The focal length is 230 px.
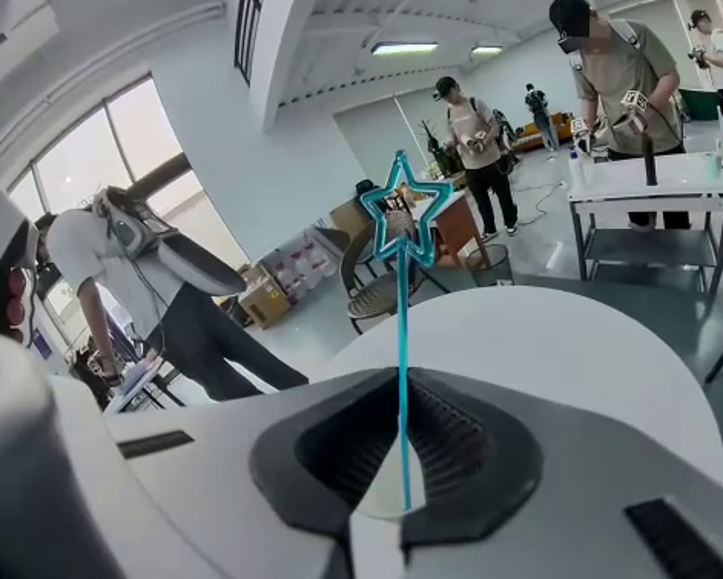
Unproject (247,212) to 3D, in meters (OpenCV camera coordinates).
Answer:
(-1.820, -1.148, 3.438)

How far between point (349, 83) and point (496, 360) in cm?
498.5

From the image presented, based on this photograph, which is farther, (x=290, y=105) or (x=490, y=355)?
(x=290, y=105)

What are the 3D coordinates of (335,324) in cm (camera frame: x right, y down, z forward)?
(-26.0, 34.9, 232.2)

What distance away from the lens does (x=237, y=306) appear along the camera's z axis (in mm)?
3457

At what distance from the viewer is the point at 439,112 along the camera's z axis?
14.353 ft

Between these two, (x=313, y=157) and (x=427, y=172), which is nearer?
(x=313, y=157)

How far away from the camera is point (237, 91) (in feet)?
9.328

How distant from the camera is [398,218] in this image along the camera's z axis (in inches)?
44.34

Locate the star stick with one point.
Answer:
(402, 315)

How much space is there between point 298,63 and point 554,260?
3694 millimetres

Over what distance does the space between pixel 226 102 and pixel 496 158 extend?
4.097 m

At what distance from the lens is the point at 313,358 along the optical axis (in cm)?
205.6

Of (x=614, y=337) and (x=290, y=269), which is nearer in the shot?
(x=614, y=337)

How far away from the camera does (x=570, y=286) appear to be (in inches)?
35.49

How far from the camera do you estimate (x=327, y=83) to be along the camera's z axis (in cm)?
302.5

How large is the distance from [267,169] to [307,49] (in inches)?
74.37

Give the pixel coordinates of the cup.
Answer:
[375, 481]

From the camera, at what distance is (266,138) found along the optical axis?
3.256 meters
